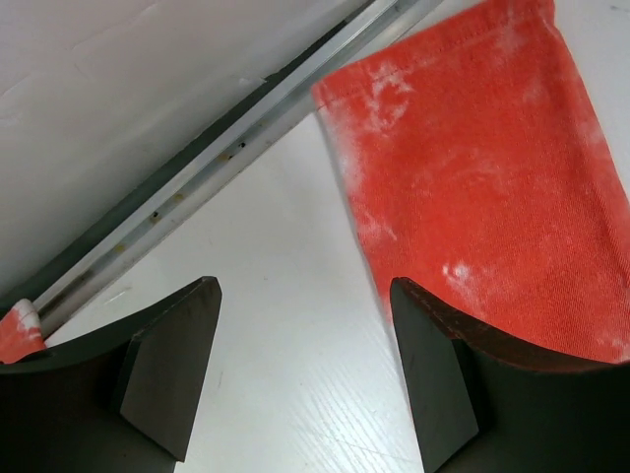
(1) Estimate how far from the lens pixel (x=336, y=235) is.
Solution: Roughly 23.5 centimeters.
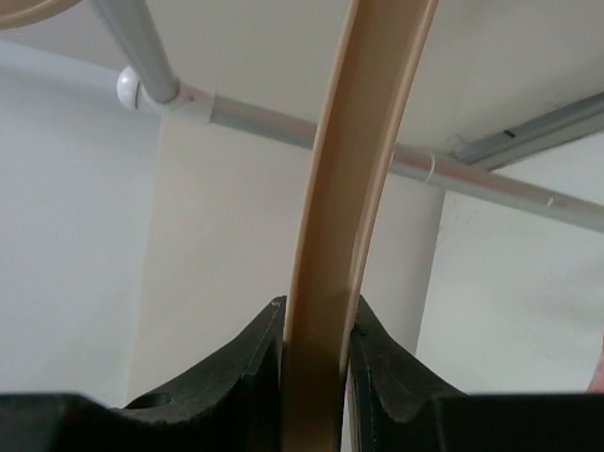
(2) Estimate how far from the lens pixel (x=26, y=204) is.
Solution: Roughly 92.2 centimeters.
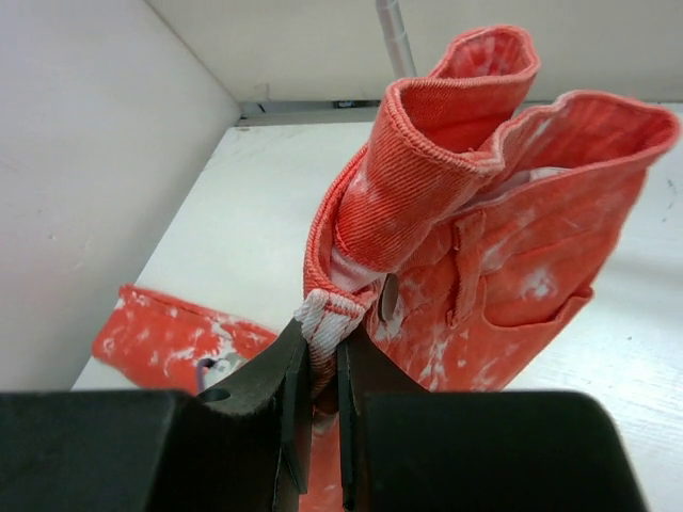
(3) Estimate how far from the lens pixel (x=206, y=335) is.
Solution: Roughly 64.4 centimeters.
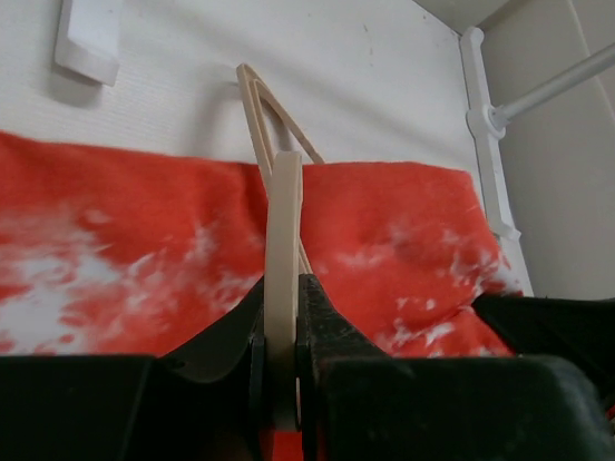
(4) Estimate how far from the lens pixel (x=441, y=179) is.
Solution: Roughly 27.8 centimeters.
